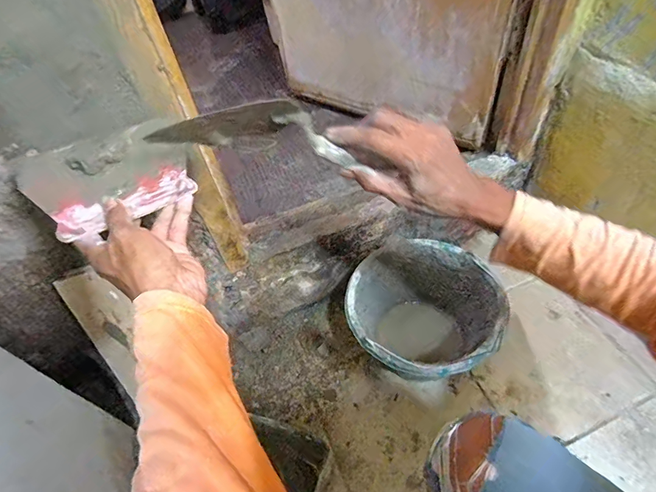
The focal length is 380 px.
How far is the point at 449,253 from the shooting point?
735 millimetres

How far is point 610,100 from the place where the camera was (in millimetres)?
637

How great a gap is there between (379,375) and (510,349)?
0.274 meters

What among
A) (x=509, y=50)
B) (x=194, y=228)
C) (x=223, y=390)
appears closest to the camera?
(x=223, y=390)

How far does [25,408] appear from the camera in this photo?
0.469 m

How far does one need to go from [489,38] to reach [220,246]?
653mm

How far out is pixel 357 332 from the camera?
0.637m

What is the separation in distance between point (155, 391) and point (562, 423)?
0.708 metres

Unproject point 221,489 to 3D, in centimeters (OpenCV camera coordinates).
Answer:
(-6.7, 15.5, 24.6)

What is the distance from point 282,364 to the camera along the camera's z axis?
2.652ft

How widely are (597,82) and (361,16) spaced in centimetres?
51.3

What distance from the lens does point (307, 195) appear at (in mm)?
908

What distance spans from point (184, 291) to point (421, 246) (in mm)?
518

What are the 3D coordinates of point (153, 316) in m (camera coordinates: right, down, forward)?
(-0.141, 0.058, 0.320)

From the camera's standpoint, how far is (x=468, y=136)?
88.6cm

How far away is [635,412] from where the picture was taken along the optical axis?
2.156 ft

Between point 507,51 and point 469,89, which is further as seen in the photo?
point 469,89

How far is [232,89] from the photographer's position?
4.275 feet

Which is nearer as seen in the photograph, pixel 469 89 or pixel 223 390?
pixel 223 390

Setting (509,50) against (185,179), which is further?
(509,50)

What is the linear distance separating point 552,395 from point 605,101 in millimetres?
547

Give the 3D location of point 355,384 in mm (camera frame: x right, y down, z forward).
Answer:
(56, 277, 760)

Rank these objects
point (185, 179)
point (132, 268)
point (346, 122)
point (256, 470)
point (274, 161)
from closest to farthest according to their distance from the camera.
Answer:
1. point (256, 470)
2. point (132, 268)
3. point (185, 179)
4. point (274, 161)
5. point (346, 122)
